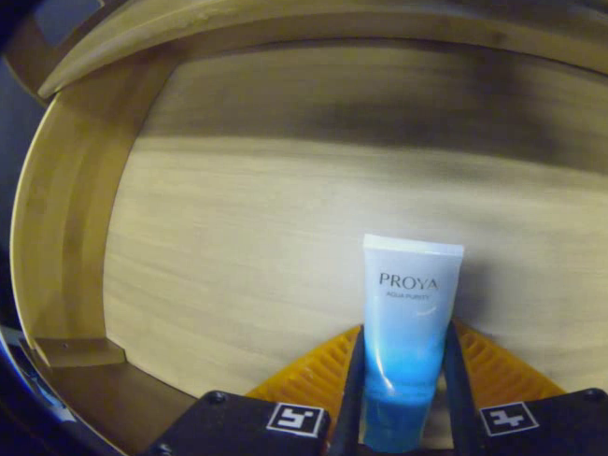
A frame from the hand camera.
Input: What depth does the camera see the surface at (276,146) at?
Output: It's about 192 millimeters away.
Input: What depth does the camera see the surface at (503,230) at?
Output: It's about 139 millimeters away.
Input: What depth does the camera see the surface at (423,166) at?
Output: It's about 160 millimeters away.
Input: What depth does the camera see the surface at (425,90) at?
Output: It's about 166 millimeters away.
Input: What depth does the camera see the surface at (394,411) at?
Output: It's about 110 millimeters away.
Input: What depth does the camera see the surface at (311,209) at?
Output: It's about 177 millimeters away.
